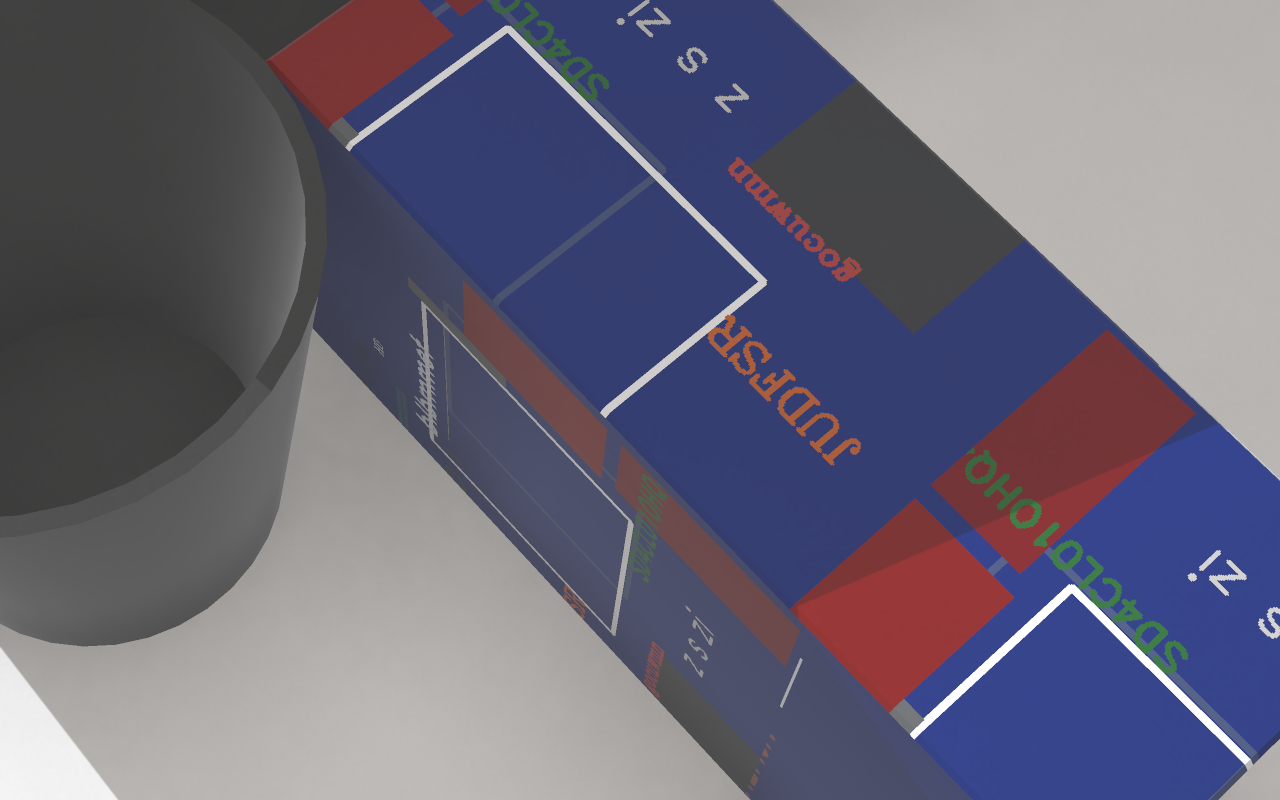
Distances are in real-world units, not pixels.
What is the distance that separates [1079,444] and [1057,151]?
0.138 m

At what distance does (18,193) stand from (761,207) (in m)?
0.131

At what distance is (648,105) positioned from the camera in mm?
337

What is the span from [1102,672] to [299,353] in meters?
0.119

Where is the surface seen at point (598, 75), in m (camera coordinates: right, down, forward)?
(-0.006, -0.048, 0.339)

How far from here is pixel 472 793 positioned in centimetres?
38.9

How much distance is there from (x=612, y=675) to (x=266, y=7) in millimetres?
130

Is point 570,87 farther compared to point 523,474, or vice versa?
point 523,474

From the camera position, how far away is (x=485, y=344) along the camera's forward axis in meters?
0.341

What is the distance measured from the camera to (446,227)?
32.7cm

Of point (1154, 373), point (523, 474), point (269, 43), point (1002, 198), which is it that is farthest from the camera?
point (1002, 198)

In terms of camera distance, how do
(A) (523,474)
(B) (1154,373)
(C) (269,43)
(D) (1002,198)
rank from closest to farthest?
(B) (1154,373) → (A) (523,474) → (C) (269,43) → (D) (1002,198)

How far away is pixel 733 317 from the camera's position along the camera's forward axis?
1.064 ft

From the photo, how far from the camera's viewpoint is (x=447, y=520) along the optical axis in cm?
40.8

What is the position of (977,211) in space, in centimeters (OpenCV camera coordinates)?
(4.9, -2.7, 33.3)

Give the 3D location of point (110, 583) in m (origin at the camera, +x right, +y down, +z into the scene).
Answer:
(-0.080, 0.028, 0.347)

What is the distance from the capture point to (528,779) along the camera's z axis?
39.0 centimetres

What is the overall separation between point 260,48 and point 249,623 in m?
0.101

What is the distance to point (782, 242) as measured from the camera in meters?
0.330

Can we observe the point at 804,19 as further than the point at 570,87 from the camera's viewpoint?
Yes

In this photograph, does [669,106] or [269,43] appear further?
[269,43]

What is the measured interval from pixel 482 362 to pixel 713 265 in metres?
0.042

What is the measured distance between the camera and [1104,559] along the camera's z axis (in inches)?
12.34
